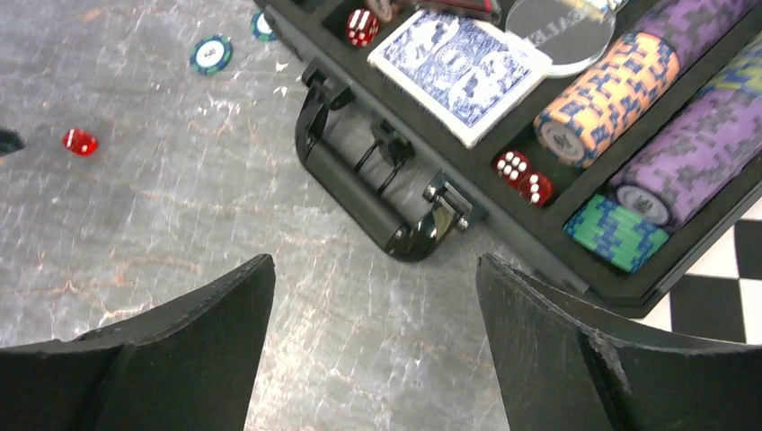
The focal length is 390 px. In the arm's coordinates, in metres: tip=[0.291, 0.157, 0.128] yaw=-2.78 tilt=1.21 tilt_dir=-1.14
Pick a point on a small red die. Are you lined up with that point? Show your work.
Small red die: at (536, 188)
Where the gripper would land if lowered vertically: (405, 295)
Offset right in the image: about 0.078 m
Offset up in the image: about 0.051 m
Image right, in the arm's axes = (cos(yaw), sin(yaw)) = (cos(-2.78), sin(-2.78)) = (-0.935, -0.354)
Image up, in the arm's axes = (-sin(yaw), cos(yaw)) = (0.354, -0.935)
Move = offset right * image right + offset up * image up = 0.078 * (-0.935, -0.354) + 0.051 * (0.354, -0.935) = (-0.055, -0.075) m
Goal = tip + move = (0.291, 0.157) + (-0.055, -0.075) = (0.236, 0.082) m
Length of the move = sqrt((-0.055)^2 + (-0.075)^2) = 0.093 m
Lined up (within 0.02 m)? 0.093 >= 0.02, so no
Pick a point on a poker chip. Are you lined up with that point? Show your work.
Poker chip: at (213, 51)
Where the gripper would land if lowered vertically: (405, 295)
Offset right in the image: about -0.168 m
Offset up in the image: about 0.217 m
Image right, in the arm's axes = (cos(yaw), sin(yaw)) = (cos(-2.78), sin(-2.78)) = (-0.935, -0.354)
Image up, in the arm's axes = (-sin(yaw), cos(yaw)) = (0.354, -0.935)
Move = offset right * image right + offset up * image up = -0.168 * (-0.935, -0.354) + 0.217 * (0.354, -0.935) = (0.234, -0.143) m
Goal = tip + move = (0.291, 0.157) + (0.234, -0.143) = (0.525, 0.014) m
Length of the move = sqrt(0.234^2 + (-0.143)^2) = 0.274 m
Lined up (within 0.02 m)? 0.274 >= 0.02, so no
